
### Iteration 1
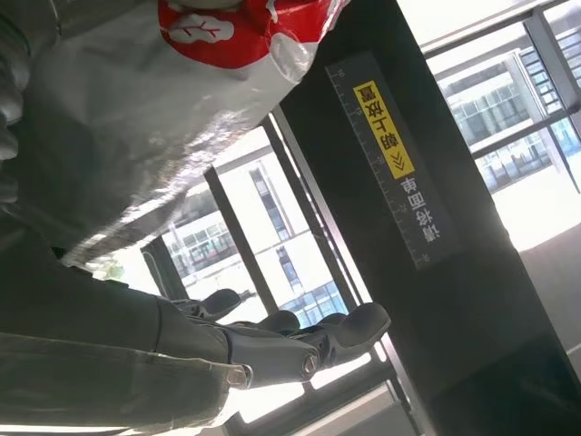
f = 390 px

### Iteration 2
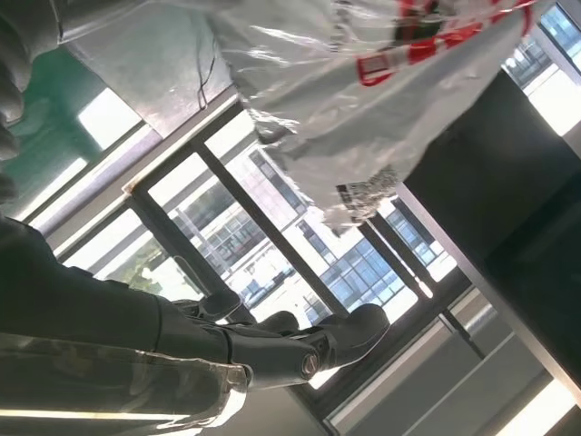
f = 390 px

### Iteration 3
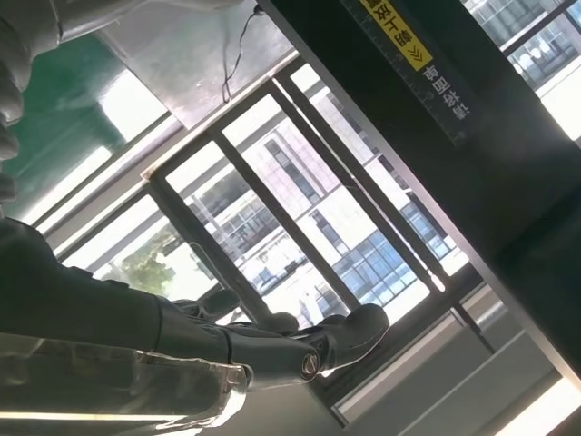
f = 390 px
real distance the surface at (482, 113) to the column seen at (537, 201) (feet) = 0.3
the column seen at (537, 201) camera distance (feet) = 1.3
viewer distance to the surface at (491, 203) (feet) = 1.3
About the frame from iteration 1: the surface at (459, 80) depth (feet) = 10.4
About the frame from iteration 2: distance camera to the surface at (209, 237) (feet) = 10.3
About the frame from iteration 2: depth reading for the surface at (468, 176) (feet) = 1.2
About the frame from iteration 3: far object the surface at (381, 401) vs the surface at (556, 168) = surface at (381, 401)
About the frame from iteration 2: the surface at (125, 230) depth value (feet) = 10.2
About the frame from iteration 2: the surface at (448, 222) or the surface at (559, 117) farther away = surface at (559, 117)
